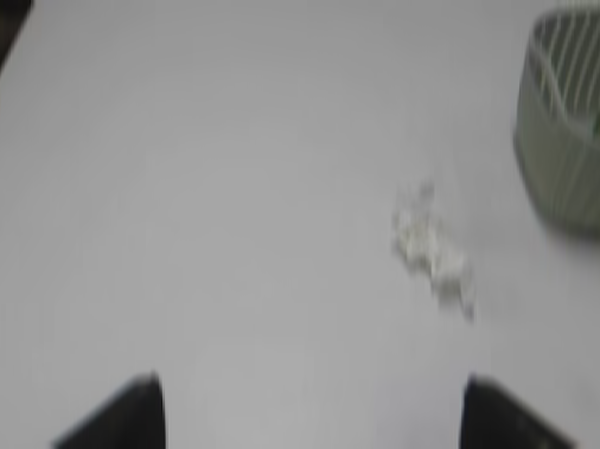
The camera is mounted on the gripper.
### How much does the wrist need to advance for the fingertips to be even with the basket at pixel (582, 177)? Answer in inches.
10.6 inches

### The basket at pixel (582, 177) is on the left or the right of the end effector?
right

